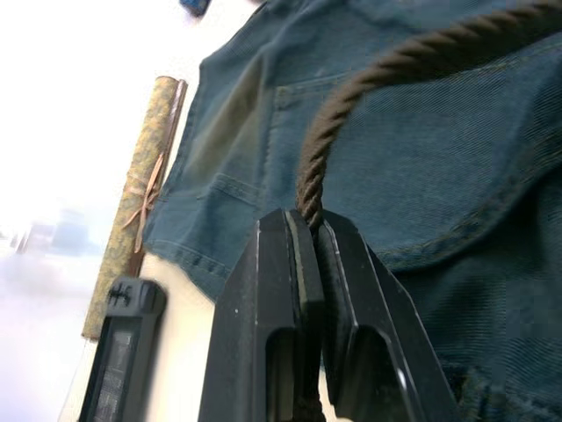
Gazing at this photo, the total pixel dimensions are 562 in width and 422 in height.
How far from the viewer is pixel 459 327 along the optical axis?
0.125 m

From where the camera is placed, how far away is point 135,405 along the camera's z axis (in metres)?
0.304

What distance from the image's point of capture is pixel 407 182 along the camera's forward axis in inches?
6.33

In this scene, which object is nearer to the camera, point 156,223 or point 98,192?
point 156,223

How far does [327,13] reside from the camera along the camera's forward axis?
9.88 inches

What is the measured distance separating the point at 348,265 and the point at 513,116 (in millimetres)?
109

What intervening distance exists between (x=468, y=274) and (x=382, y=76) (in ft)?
0.299

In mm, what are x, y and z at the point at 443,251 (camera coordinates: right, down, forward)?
(67, 17, 138)

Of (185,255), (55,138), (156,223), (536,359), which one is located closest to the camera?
(536,359)

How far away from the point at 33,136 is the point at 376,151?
0.504m

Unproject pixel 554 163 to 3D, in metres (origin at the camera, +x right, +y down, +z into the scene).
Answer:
(0.095, -0.016, 0.115)

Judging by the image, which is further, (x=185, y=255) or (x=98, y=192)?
(x=98, y=192)

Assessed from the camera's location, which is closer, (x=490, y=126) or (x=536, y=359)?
(x=536, y=359)

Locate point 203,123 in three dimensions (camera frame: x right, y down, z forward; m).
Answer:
(-0.090, -0.104, 0.419)

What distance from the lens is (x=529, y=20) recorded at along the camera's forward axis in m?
0.063

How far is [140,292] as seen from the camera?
0.335 meters

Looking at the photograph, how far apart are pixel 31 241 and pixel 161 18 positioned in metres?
0.390

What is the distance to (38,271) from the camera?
1.641 ft

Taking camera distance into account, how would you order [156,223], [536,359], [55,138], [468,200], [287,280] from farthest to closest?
[55,138] → [156,223] → [468,200] → [536,359] → [287,280]

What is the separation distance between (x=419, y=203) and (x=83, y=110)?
0.524 m

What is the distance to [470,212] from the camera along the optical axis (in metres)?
0.133

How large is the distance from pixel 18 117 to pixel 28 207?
0.418ft

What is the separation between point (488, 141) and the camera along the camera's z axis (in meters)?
0.134
